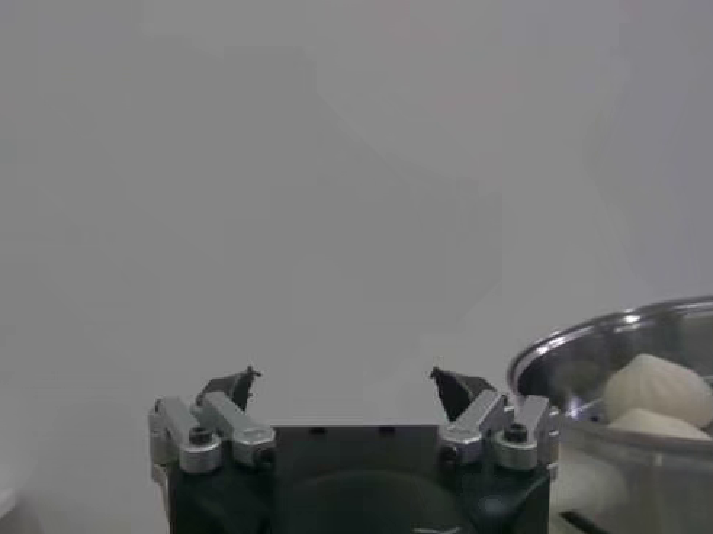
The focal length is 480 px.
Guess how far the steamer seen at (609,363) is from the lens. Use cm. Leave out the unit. 43.9
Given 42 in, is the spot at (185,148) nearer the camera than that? yes
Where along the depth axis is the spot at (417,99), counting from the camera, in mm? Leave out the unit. 617
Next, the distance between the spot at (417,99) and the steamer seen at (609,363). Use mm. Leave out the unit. 377
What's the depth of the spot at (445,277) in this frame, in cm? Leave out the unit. 64.0
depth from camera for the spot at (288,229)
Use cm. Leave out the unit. 60.9
